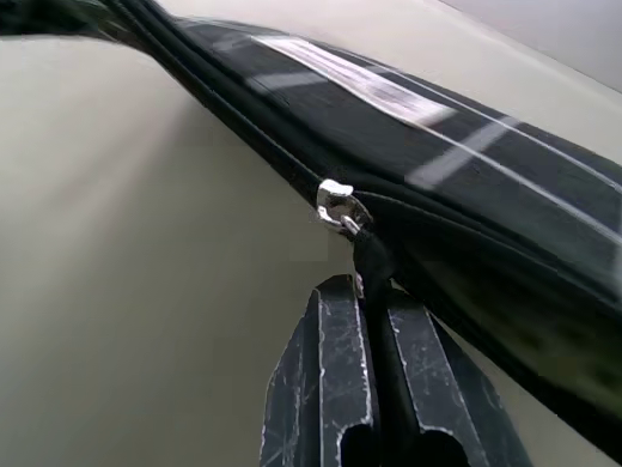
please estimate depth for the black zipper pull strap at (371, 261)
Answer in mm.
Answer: 86 millimeters.
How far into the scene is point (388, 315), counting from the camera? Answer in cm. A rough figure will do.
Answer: 7 centimeters.
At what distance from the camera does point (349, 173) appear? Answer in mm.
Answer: 94 millimeters.
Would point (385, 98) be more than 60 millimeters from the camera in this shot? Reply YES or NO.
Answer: YES.
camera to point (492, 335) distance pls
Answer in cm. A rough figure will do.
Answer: 8 centimeters.
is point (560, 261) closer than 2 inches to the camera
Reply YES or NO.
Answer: NO.
